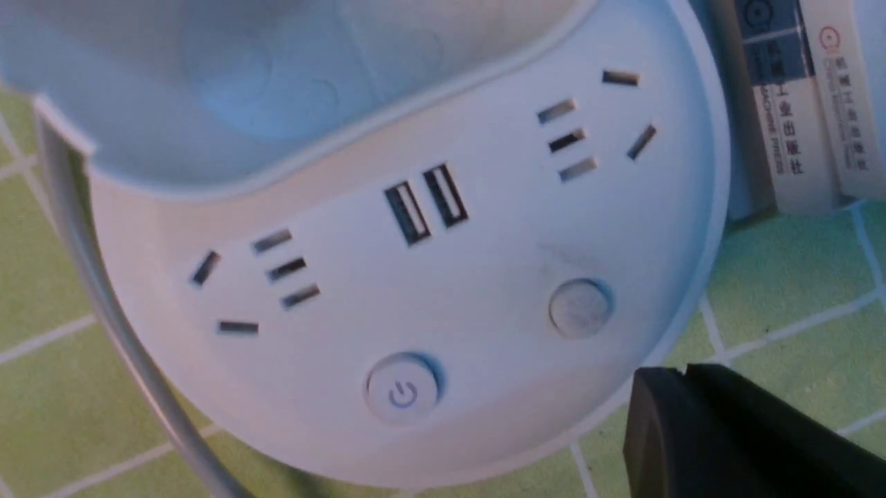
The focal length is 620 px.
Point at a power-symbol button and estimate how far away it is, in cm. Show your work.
Position in the image: (403, 394)
Opposite edges: (369, 406), (432, 374)
Size in the image = sqrt((432 - 369)**2 + (406 - 374)**2) = 71 px
Actual size ~ 1.6 cm
Depth = focal length * actual size / size in the image = 620 * 1.6 / 71 = 14.0 cm
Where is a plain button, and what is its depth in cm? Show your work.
Position in the image: (581, 308)
Opposite edges: (559, 331), (600, 284)
Size in the image = sqrt((600 - 559)**2 + (331 - 284)**2) = 62 px
Actual size ~ 1.4 cm
Depth = focal length * actual size / size in the image = 620 * 1.4 / 62 = 14.0 cm
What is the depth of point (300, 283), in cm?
13.2
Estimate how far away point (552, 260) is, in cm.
13.7
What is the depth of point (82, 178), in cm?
15.2
